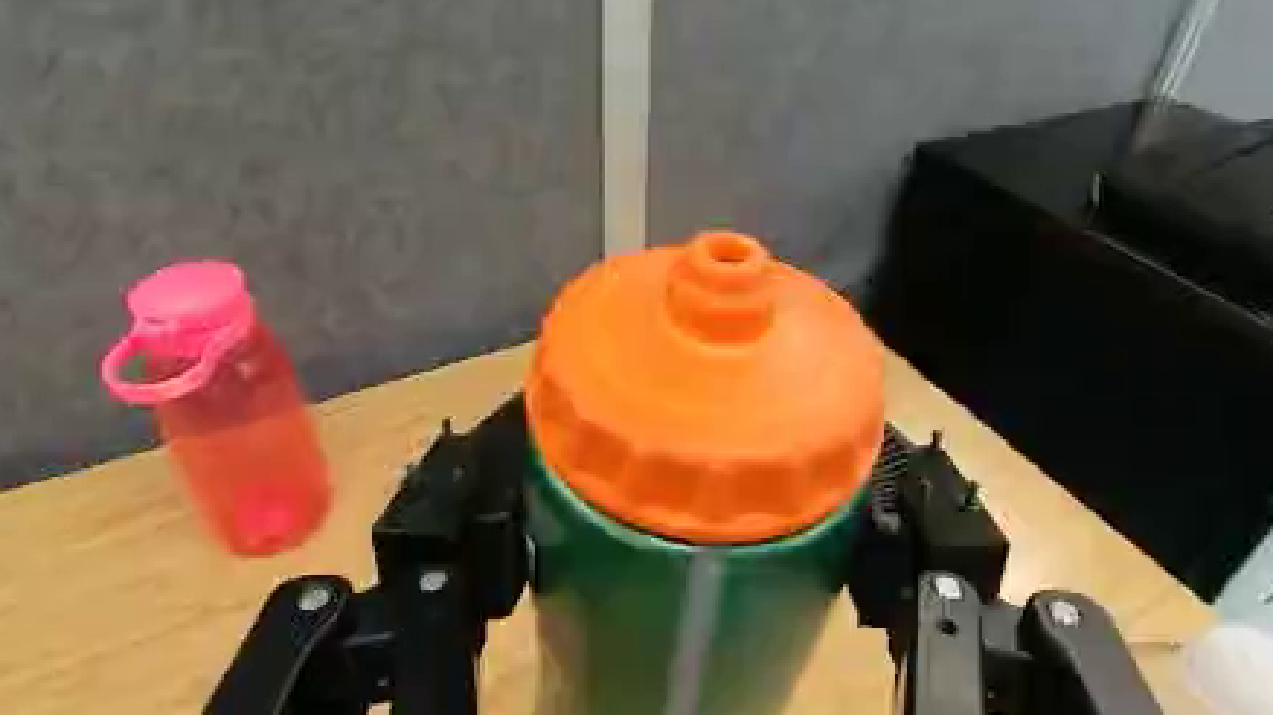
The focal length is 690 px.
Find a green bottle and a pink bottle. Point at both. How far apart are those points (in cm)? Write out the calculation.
Green bottle: pixel (704, 385), depth ≈ 11.5 cm
Pink bottle: pixel (219, 388), depth ≈ 33.8 cm
Gap in the image plane ≈ 23.3 cm
Depth gap = 33.8 − 11.5 = 22.3 cm
Total distance = √(gap in the image plane² + depth gap²) = √(23.3² + 22.3²) = 32.3 cm
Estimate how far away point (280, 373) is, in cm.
37.8
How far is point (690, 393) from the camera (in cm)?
11.5
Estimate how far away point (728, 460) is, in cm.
11.1
